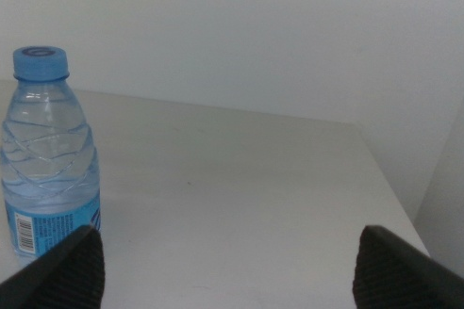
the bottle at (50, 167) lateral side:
left
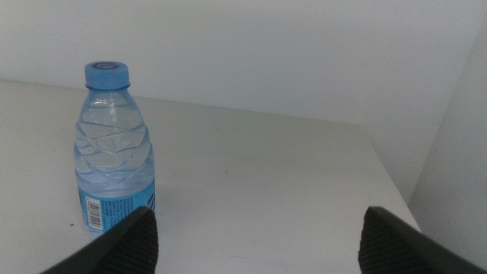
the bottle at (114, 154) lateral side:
left
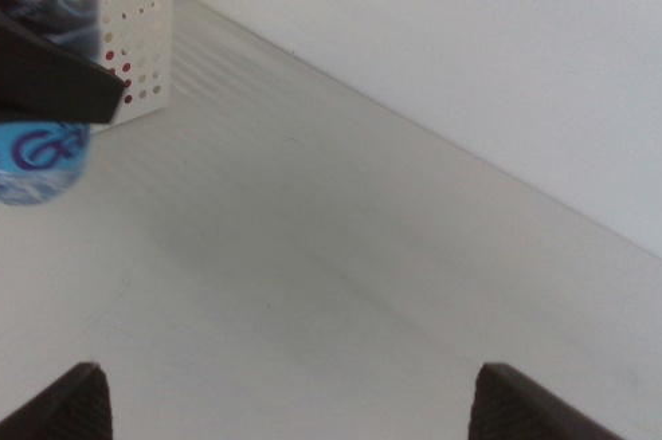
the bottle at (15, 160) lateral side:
left
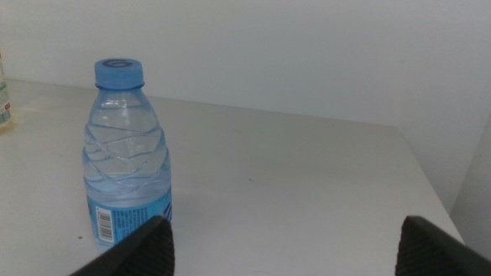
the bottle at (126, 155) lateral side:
left
